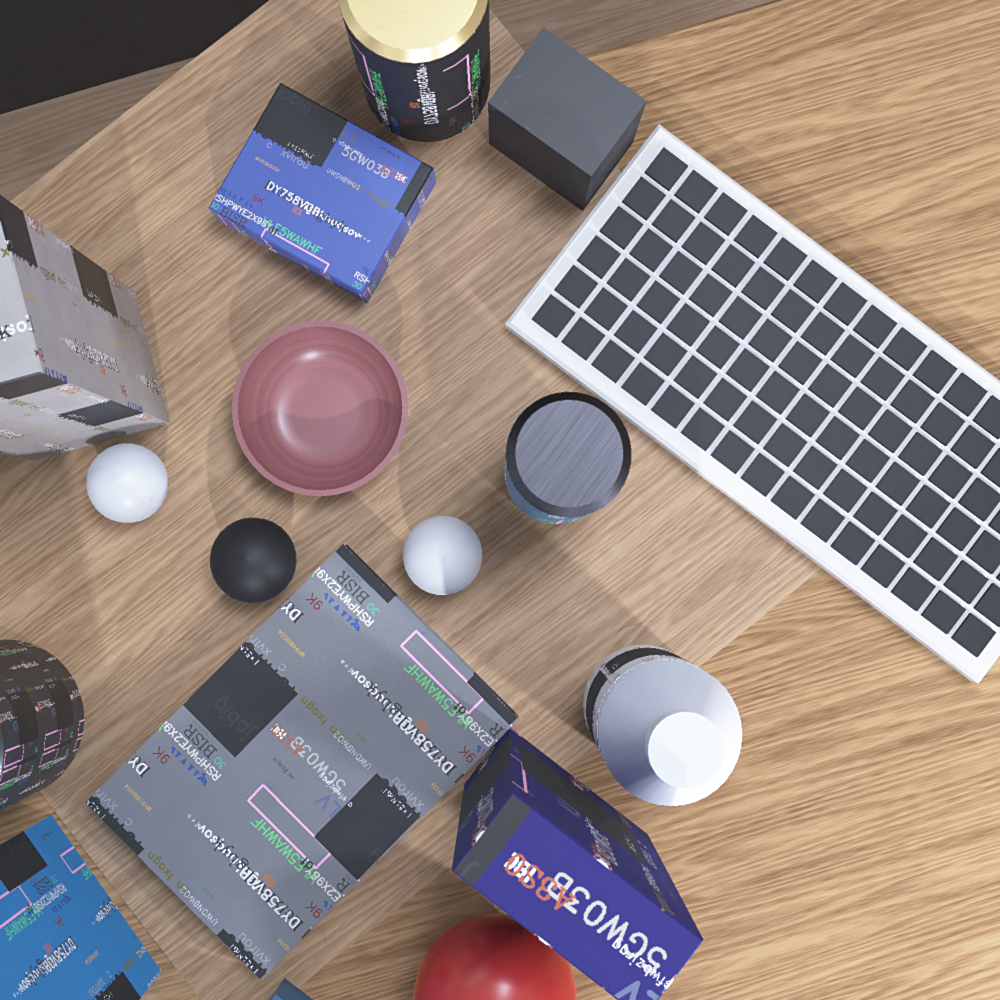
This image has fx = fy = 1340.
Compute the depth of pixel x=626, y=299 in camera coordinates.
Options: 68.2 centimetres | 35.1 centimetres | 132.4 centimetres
68.2 centimetres
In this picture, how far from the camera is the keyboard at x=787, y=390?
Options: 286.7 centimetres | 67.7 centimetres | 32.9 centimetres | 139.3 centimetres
67.7 centimetres
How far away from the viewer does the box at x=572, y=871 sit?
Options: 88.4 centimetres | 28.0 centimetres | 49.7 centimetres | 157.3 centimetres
49.7 centimetres
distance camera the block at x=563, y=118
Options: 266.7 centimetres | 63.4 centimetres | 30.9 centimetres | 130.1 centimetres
63.4 centimetres
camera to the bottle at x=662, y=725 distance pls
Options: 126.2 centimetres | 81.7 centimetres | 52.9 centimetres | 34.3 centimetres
52.9 centimetres
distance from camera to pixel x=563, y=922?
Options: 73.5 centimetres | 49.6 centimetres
49.6 centimetres
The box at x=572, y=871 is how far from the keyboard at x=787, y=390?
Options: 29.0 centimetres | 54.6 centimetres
29.0 centimetres
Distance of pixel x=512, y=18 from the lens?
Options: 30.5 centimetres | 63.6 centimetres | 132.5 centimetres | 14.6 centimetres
132.5 centimetres
